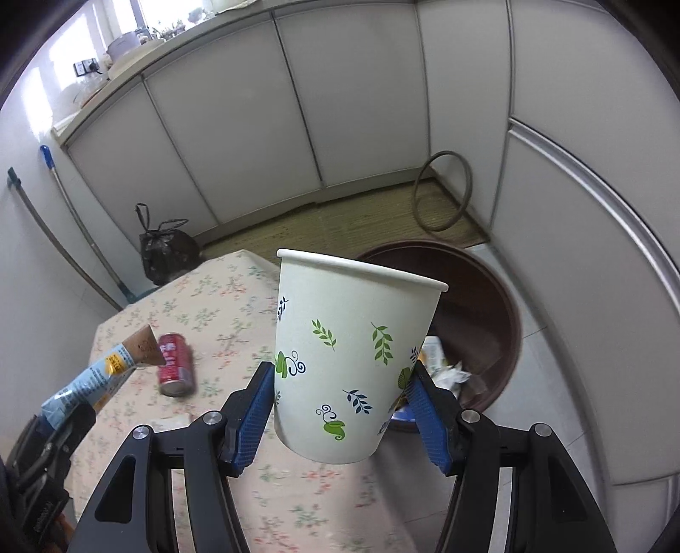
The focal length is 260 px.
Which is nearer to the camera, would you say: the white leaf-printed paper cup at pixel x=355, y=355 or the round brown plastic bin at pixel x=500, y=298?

the white leaf-printed paper cup

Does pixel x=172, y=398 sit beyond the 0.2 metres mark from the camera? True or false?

true

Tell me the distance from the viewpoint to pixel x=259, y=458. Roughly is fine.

0.26 metres

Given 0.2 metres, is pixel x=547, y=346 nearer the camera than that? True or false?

false

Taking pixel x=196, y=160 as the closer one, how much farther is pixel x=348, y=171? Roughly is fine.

0.17 metres

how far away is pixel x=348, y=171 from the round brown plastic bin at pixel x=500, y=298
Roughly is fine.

0.71 metres

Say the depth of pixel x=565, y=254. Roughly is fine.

0.36 metres

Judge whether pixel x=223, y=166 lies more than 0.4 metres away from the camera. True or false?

true

